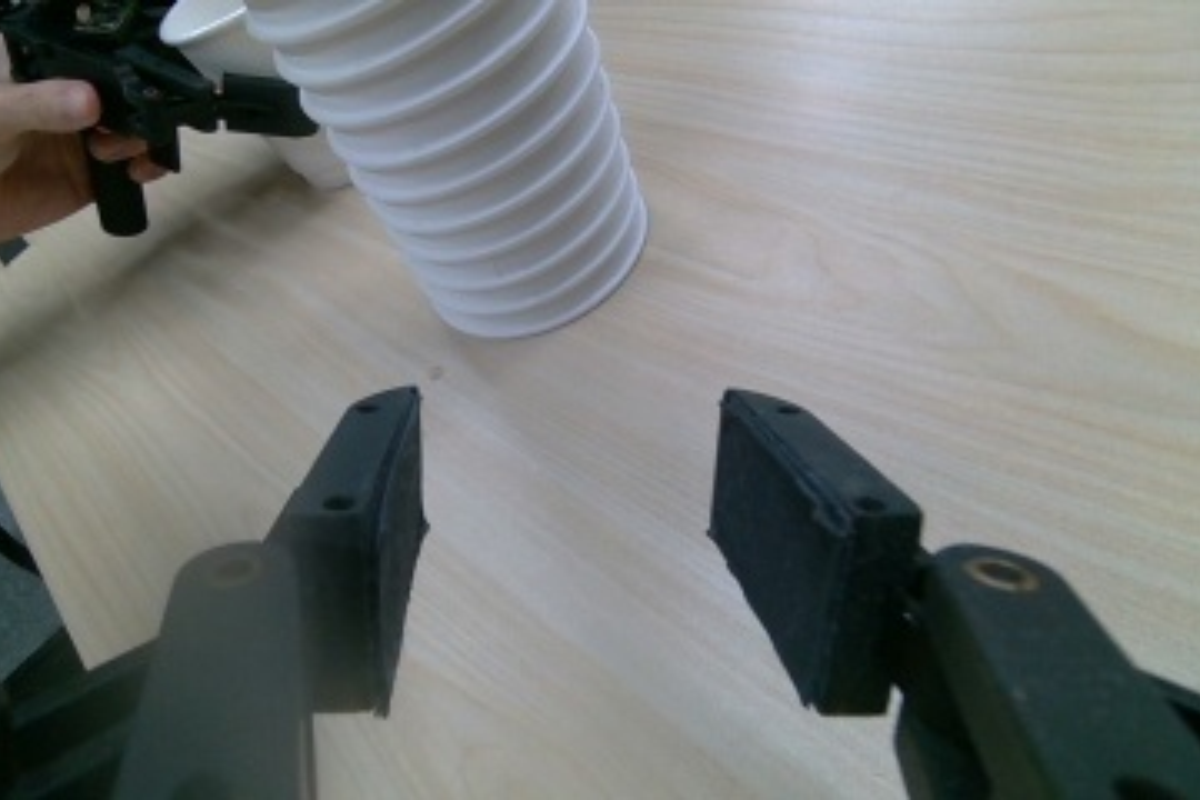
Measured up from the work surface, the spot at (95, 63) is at 10 cm.
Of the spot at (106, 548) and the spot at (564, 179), the spot at (564, 179) is higher.
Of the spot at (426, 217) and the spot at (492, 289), the spot at (426, 217) is higher.
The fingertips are 9 cm off the work surface.
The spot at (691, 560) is 0 cm above the work surface.
